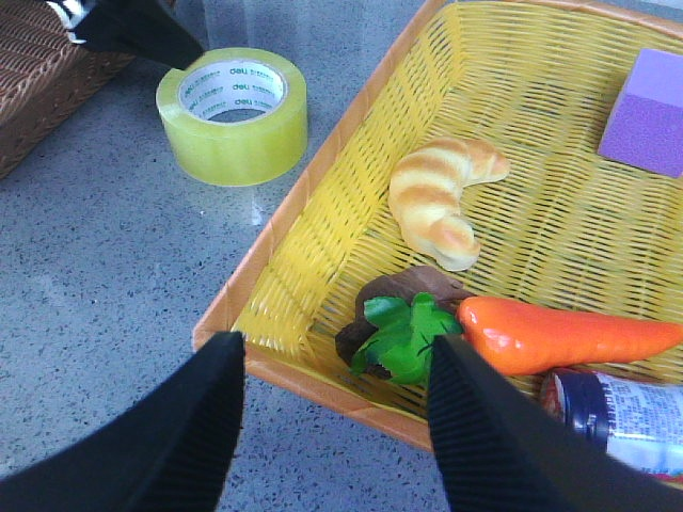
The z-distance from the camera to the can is 23.9 cm.
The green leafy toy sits 24.7 cm from the camera.
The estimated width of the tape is 10.5 cm.
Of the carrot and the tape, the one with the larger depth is the tape.
